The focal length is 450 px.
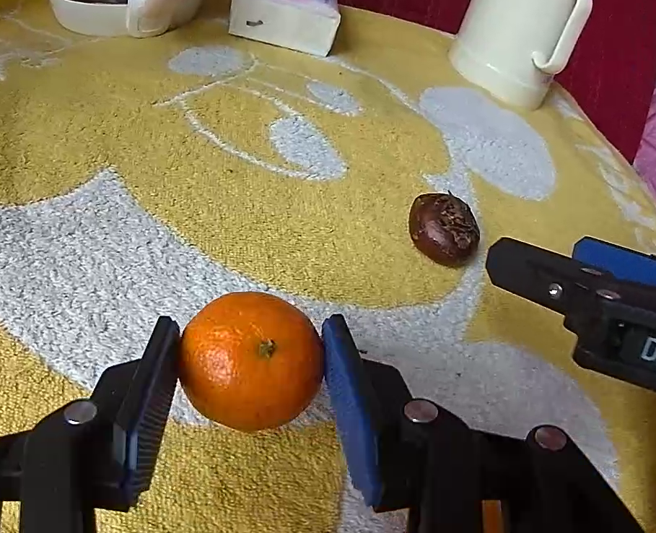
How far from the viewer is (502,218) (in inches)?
10.95

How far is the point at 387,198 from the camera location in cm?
25.4

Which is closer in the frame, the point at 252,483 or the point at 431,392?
the point at 252,483

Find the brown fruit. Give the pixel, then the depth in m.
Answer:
[444,230], 0.221 m

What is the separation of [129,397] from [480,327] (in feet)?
0.574

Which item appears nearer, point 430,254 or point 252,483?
point 252,483

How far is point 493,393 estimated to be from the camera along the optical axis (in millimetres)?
189

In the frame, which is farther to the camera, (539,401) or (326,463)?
(539,401)

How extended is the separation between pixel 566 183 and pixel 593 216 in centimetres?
3.8

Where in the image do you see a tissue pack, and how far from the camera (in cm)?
[284, 5], 32.5 cm

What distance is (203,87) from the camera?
26.6cm

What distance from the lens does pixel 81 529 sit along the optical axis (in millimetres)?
48

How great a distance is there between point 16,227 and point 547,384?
26.4 centimetres

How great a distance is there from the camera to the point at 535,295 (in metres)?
0.148

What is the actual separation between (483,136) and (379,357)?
0.232 metres

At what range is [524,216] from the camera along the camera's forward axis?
0.288 meters

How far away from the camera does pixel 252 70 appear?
0.305 m

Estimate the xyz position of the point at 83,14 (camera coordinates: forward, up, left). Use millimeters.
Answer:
(277, 204, 193)

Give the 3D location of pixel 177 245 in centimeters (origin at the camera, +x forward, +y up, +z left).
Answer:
(18.8, 0.9, 6.6)

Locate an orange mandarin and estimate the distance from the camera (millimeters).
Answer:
[252, 360], 105 millimeters
